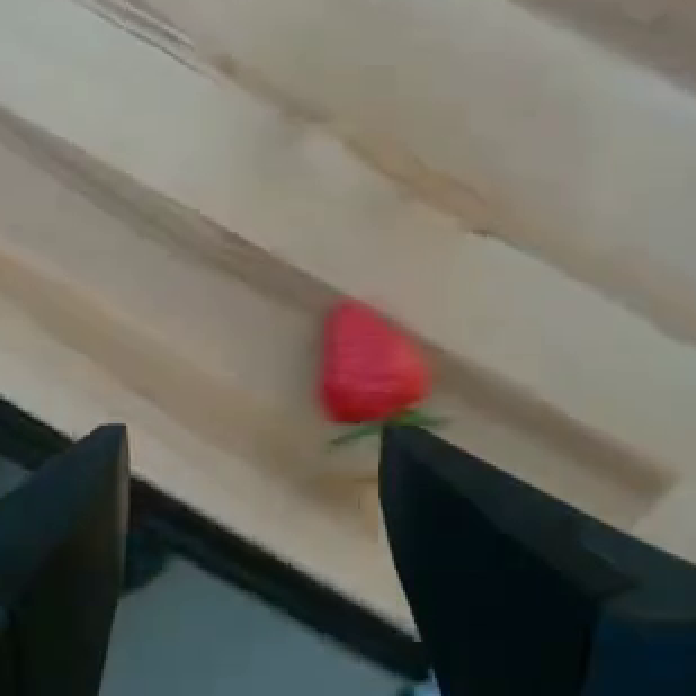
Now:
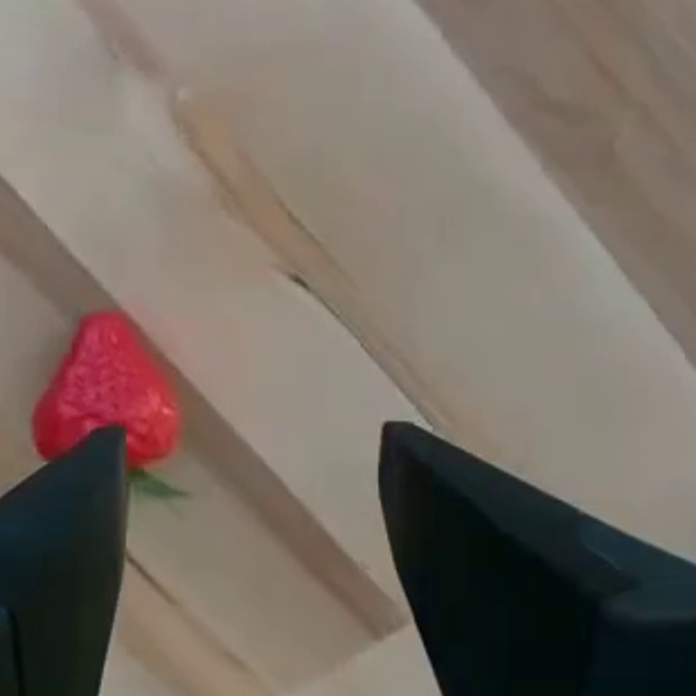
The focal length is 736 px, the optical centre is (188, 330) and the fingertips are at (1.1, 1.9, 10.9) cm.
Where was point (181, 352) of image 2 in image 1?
[409, 316]
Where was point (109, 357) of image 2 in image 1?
[355, 339]
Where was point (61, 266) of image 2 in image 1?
[297, 282]
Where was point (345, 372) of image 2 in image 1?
[550, 291]
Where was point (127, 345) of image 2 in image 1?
[367, 325]
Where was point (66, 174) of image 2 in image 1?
[283, 217]
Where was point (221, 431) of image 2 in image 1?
[467, 366]
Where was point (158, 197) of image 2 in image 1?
[358, 210]
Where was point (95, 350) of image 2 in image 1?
[345, 337]
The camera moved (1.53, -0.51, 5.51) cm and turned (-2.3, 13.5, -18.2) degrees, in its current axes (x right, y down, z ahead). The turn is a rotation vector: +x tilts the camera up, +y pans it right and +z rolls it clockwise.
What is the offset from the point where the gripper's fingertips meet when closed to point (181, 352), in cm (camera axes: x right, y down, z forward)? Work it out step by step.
Same point in image 1: (409, 316)
Lens distortion: small
Without the rotation = (409, 316) rotated by (2.3, -13.5, 18.2) degrees = (230, 328)
Parallax in x = 230 - 181 = 49 px
Pixels from centre = 230 - 188 = 42 px
Depth = (focal length × move right - pixels from centre × move ahead) / parallax = (736 × 1.53 - 42 × 5.51) / 49 = (1126.08 - 231.42) / 49 = 894.66 / 49 = 18.3 cm
Right of the camera = (x - centre x) × depth / focal length = (181 - 188) × 18.3 / 736 = -0.2 cm
Down from the camera = (y - centre y) × depth / focal length = (352 - 330) × 18.3 / 736 = 0.5 cm
From the fingertips = (right, down, depth) - fingertips = (-0.2, 0.5, 18.3) - (1.1, 1.9, 10.9) = (-1.3, -1.4, 7.4) cm
Between the fingers? no
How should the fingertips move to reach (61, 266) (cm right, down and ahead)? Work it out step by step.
Same point in image 1: (297, 282)
Lens distortion: small
Without the rotation = (297, 282) rotated by (2.3, -13.5, 18.2) degrees = (140, 262)
Parallax in x = 140 - 61 = 79 px
Pixels from centre = 140 - 188 = -48 px
Depth = (focal length × move right - pixels from centre × move ahead) / parallax = (736 × 1.53 - (-48) × 5.51) / 79 = (1126.08 - (-264.48)) / 79 = 1390.56 / 79 = 17.6 cm
Right of the camera = (x - centre x) × depth / focal length = (61 - 188) × 17.6 / 736 = -3.0 cm
Down from the camera = (y - centre y) × depth / focal length = (266 - 330) × 17.6 / 736 = -1.5 cm
From the fingertips = (right, down, depth) - fingertips = (-3.0, -1.5, 17.6) - (1.1, 1.9, 10.9) = (-4.1, -3.4, 6.7) cm
Between the fingers? no
